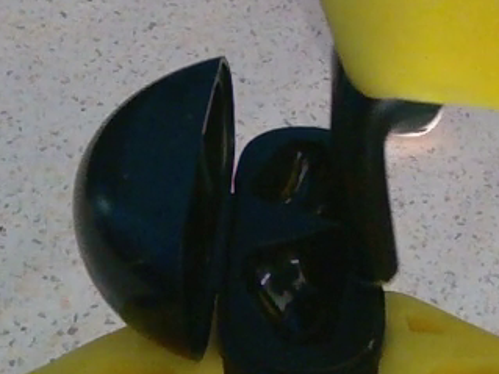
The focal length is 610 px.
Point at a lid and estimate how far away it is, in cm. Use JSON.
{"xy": [154, 183], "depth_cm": 6.8}
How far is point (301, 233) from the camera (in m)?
0.079
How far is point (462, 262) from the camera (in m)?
0.280
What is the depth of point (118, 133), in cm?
7.4
